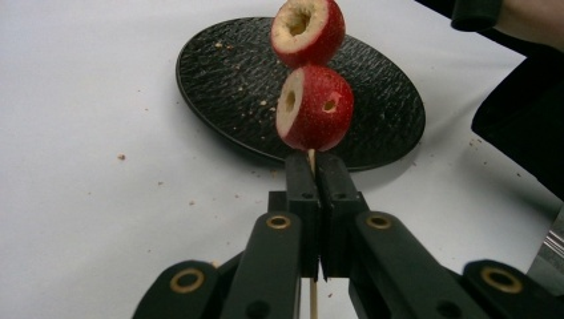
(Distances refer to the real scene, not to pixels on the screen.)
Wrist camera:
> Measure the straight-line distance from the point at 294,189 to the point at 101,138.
163 mm or so.
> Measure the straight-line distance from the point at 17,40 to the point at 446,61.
452 mm or so.
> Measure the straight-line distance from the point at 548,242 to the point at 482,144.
96 mm or so.
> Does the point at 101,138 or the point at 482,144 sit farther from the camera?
The farther one is the point at 482,144.
